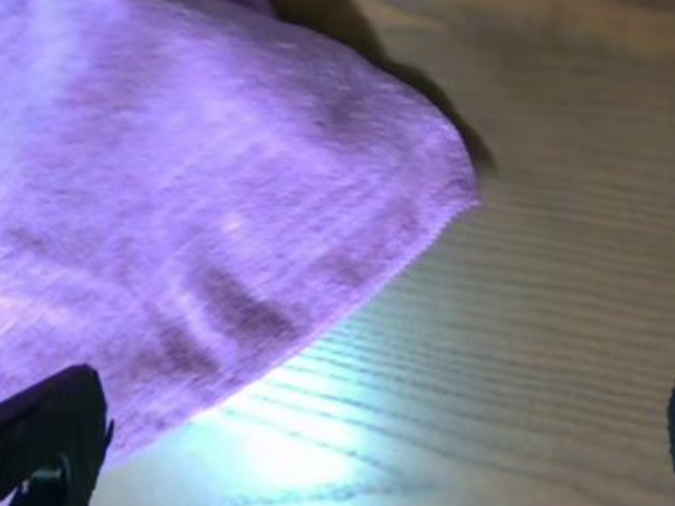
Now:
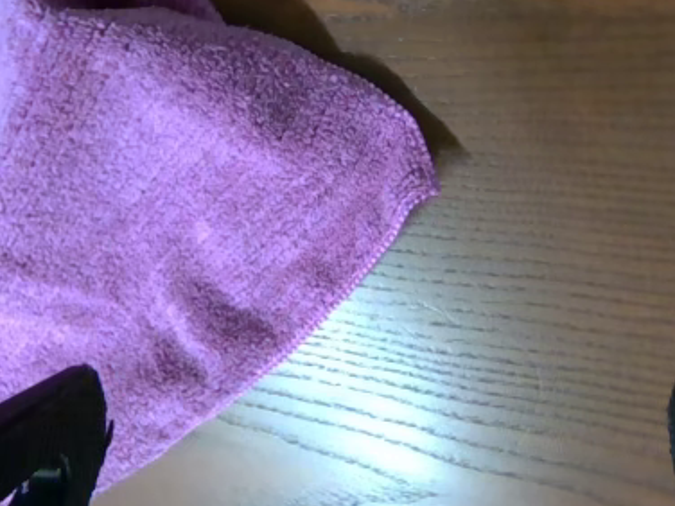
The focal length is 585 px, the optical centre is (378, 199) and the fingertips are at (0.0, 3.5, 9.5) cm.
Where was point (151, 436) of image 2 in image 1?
[151, 424]
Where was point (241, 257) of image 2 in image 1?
[270, 250]
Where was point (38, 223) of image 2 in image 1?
[65, 200]
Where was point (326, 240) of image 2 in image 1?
[356, 239]
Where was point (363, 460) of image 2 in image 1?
[362, 452]
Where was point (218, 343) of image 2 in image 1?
[236, 333]
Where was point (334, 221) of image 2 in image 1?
[367, 221]
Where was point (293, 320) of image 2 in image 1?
[314, 314]
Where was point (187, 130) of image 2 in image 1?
[242, 121]
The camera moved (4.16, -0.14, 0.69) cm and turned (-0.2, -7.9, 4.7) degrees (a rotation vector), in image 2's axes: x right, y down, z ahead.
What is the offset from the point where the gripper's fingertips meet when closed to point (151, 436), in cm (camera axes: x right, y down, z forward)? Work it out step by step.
In image 1: (151, 424)
Lens distortion: small
With the camera's turn undone = (151, 424) rotated by (0.2, 7.9, -4.7) degrees = (258, 427)
Shift in x = 258 - 151 = 107 px
Pixels from centre = 258 - 378 = -120 px
Depth = (focal length × move right - pixels from centre × move ahead) / shift = (585 × 4.16 - (-120) × 0.69) / 107 = (2433.6 - (-82.8)) / 107 = 2516.4 / 107 = 23.5 cm
Right of the camera = (x - centre x) × depth / focal length = (151 - 378) × 23.5 / 585 = -9.1 cm
Down from the camera = (y - centre y) × depth / focal length = (436 - 199) × 23.5 / 585 = 9.5 cm
Offset = (right, down, depth) - fingertips = (-9.1, 9.5, 23.5) - (0.0, 3.5, 9.5) = (-9.1, 6.0, 14.0) cm
Between the fingers? no
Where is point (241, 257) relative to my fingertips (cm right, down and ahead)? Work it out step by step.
In image 1: (270, 250)
Lens distortion: small
With the camera's turn undone = (270, 250) rotated by (0.2, 7.9, -4.7) degrees = (356, 252)
Shift in x = 356 - 241 = 115 px
Pixels from centre = 356 - 378 = -22 px
Depth = (focal length × move right - pixels from centre × move ahead) / shift = (585 × 4.16 - (-22) × 0.69) / 115 = (2433.6 - (-15.18)) / 115 = 2448.78 / 115 = 21.3 cm
Right of the camera = (x - centre x) × depth / focal length = (241 - 378) × 21.3 / 585 = -5.0 cm
Down from the camera = (y - centre y) × depth / focal length = (257 - 199) × 21.3 / 585 = 2.1 cm
Offset = (right, down, depth) - fingertips = (-5.0, 2.1, 21.3) - (0.0, 3.5, 9.5) = (-5.0, -1.4, 11.8) cm
Between the fingers? no
